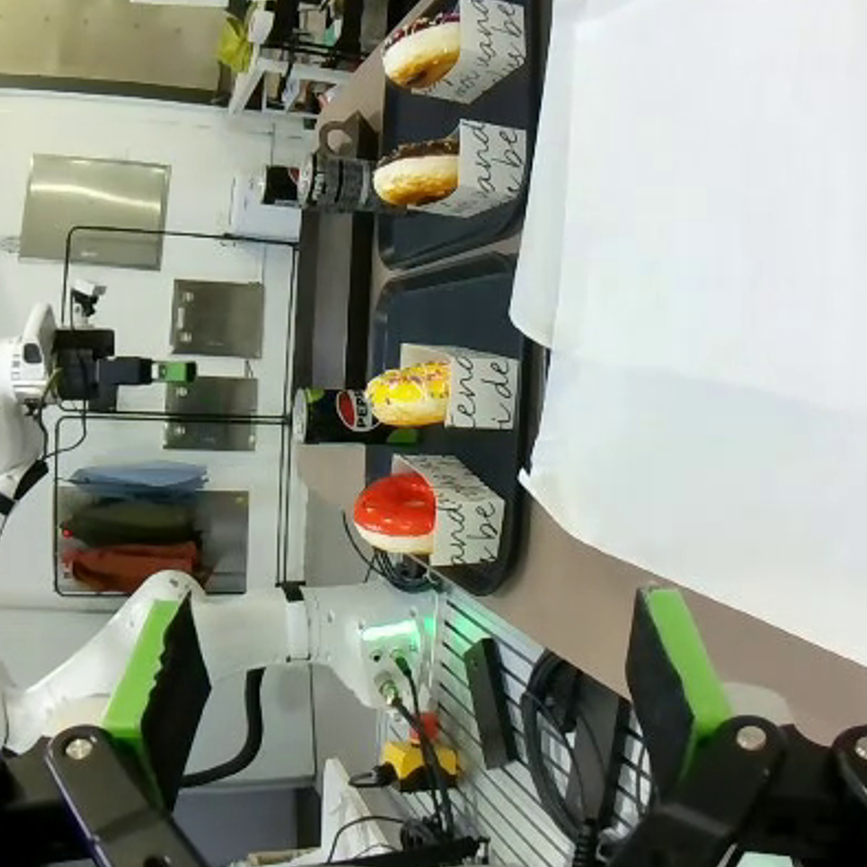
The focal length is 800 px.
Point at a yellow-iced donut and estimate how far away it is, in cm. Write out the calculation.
Location: (405, 397)
Edge pixels: (405, 368), (413, 425)
Span in pixels = √((413 − 405)² + (425 − 368)²) = 58 px
True span ≈ 4.1 cm
Distance = focal length × true span / span in pixels = 800 × 4.1 / 58 = 56.6 cm
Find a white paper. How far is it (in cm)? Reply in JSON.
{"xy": [753, 269], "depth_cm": 33.3}
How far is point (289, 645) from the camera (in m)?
1.02
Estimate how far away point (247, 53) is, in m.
2.85
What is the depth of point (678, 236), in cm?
37.7
